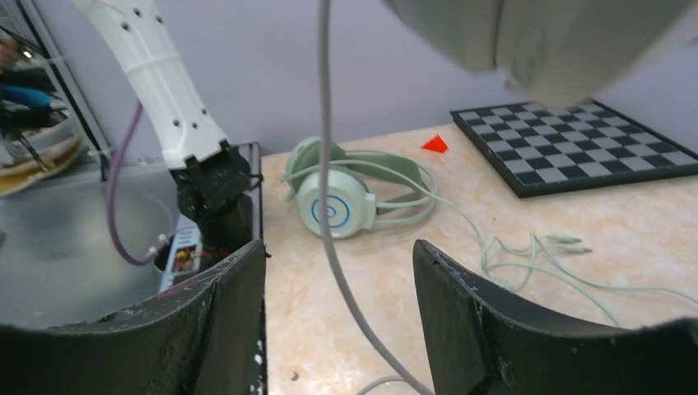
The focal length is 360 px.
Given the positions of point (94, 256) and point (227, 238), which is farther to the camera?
point (94, 256)

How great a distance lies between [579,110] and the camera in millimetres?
732

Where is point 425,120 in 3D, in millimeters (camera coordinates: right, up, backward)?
(172, 180, -808)

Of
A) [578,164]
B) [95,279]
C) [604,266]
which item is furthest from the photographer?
[578,164]

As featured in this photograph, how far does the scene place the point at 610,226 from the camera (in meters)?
0.485

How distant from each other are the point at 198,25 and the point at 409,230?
0.509m

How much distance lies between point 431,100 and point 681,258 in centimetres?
51.0

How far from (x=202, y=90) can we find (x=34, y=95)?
0.352 metres

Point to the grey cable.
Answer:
(325, 164)

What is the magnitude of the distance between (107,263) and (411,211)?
44.7 cm

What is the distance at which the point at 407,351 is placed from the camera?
366mm

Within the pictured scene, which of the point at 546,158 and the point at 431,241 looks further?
the point at 546,158

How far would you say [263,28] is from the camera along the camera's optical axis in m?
0.645

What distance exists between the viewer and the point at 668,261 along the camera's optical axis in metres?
0.429

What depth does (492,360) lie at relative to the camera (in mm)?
72

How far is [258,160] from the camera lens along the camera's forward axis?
71.3 cm

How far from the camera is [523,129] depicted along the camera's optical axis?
687 millimetres

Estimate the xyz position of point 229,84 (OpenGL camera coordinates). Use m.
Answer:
(-0.234, 0.225, -0.690)
